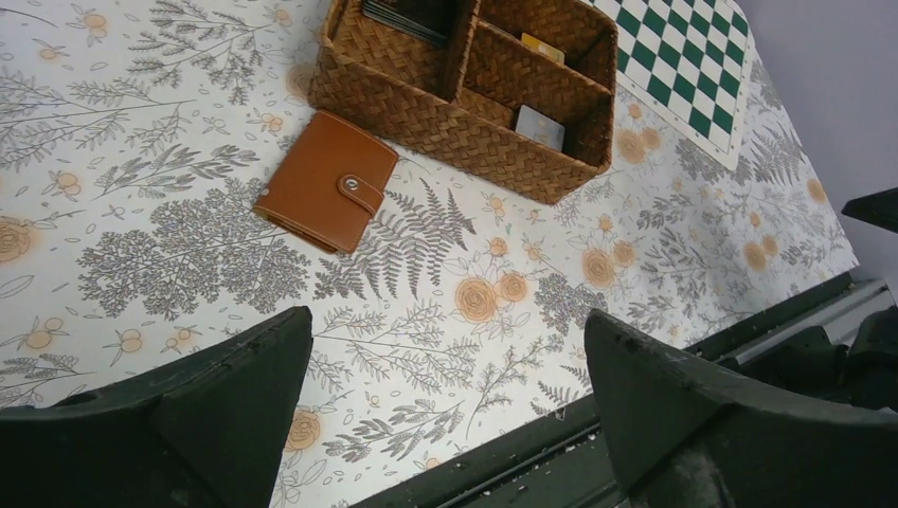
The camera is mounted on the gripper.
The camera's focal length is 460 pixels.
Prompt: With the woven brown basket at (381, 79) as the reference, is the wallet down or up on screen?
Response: down

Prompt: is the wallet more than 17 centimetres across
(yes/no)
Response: no

